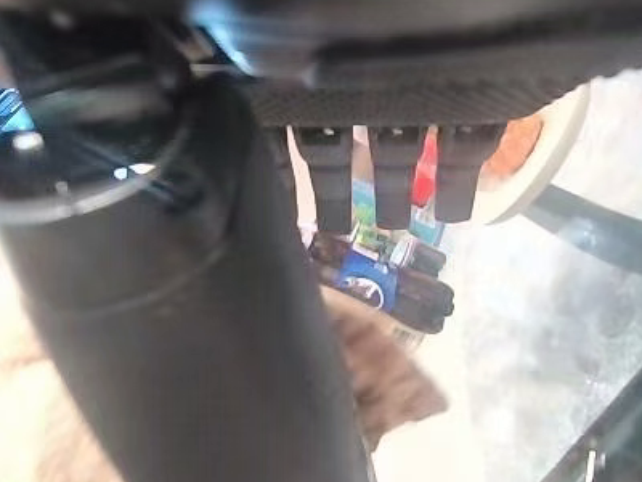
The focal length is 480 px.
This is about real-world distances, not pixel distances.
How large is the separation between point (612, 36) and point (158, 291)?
0.056 metres

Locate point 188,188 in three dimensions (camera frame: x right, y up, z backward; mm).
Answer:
(-14, 5, -52)

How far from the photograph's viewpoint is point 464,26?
50 mm

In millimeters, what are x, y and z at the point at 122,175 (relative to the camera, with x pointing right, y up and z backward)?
(-20, 6, -51)

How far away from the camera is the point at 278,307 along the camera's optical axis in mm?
61

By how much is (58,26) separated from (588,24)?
5.3 centimetres

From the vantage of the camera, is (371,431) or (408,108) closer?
(408,108)

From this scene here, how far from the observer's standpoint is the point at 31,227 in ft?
0.168

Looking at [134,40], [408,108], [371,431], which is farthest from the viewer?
[371,431]

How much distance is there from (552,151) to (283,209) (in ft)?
1.519

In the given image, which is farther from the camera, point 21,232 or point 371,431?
point 371,431

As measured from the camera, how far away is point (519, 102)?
0.223ft

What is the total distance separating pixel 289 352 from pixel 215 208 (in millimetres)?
22

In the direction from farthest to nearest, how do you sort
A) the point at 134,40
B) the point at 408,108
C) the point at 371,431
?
the point at 371,431 > the point at 408,108 > the point at 134,40

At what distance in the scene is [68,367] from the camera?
61 millimetres

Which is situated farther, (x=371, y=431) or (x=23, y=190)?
(x=371, y=431)

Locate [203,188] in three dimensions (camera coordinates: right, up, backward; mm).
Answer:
(-12, 5, -52)

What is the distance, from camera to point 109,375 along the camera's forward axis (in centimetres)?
6.1

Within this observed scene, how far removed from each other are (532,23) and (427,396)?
0.260 ft

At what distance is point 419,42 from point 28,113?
4.2 cm

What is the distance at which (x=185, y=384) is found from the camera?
6.1cm

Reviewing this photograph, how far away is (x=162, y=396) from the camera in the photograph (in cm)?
6.2

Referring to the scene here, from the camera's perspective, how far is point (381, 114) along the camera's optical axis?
0.249 ft
